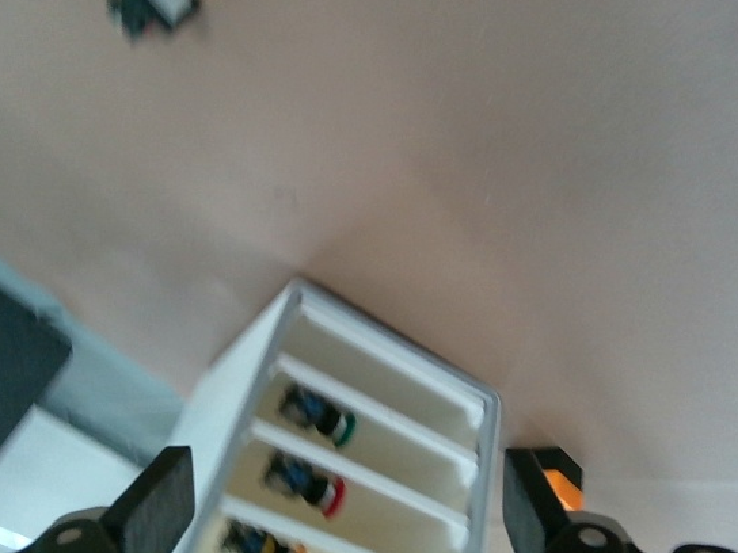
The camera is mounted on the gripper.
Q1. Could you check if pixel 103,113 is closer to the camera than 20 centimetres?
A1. No.

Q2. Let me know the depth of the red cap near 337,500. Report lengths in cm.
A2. Around 51.2 centimetres.

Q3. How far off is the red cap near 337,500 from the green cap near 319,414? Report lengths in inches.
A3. Around 3.3 inches, point to point.

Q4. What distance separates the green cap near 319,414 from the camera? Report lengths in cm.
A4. 53.1 centimetres.

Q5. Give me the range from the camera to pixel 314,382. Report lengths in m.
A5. It's about 0.512 metres away.

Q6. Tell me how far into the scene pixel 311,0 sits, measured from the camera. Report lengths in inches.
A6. 12.8 inches.

